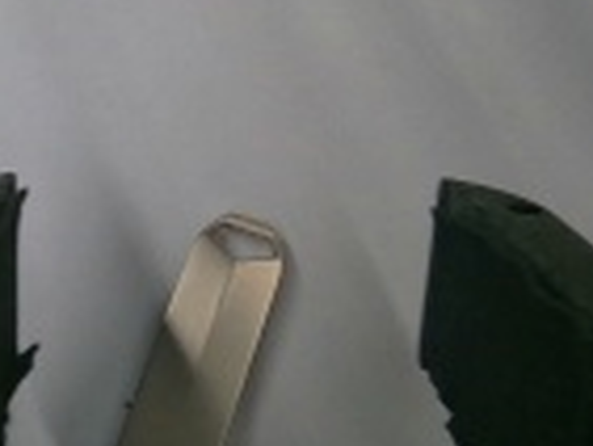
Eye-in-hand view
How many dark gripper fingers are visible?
Two fingers
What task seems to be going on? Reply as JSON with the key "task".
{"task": "reaching to pick up a metallic object"}
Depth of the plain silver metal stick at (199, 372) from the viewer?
11.6 centimeters
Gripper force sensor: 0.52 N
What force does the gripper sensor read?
The gripper force sensor reads 0.52 N.
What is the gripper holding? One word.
Nothing
